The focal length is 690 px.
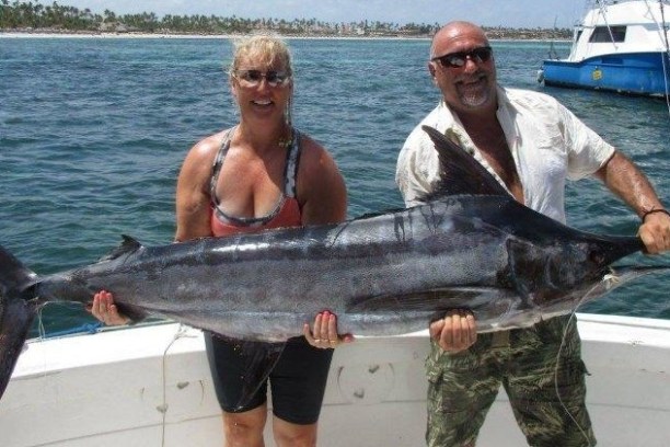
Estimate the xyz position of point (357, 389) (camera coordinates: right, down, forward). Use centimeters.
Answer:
(9, 70, 291)

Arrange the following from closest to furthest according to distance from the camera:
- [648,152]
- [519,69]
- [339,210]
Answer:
[339,210], [648,152], [519,69]

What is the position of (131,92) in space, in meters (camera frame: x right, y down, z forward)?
(-6.12, -3.94, 20.80)

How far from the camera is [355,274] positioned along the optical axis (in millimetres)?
2148

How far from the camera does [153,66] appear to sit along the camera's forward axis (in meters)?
34.0

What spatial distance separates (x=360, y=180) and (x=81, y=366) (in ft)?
26.1

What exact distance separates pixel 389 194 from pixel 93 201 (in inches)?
153

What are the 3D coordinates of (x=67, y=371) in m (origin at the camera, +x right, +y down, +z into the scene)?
(-1.01, 0.56, 2.60)

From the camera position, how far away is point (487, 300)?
2.08 meters

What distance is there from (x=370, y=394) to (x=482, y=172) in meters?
1.21

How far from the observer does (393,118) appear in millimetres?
16844

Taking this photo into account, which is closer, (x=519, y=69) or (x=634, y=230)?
(x=634, y=230)

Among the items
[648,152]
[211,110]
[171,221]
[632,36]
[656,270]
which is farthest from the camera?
[632,36]

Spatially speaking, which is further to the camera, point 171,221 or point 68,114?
point 68,114

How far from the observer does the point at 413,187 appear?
2387 mm

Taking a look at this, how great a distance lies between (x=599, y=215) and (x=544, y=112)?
672cm

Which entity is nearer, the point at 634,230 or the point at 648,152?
the point at 634,230

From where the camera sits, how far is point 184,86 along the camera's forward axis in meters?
23.8

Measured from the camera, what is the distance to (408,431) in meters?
3.03

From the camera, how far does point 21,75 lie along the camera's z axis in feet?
82.7

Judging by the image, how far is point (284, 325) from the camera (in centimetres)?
222

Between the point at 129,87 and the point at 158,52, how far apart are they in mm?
32211

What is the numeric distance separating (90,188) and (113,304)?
296 inches
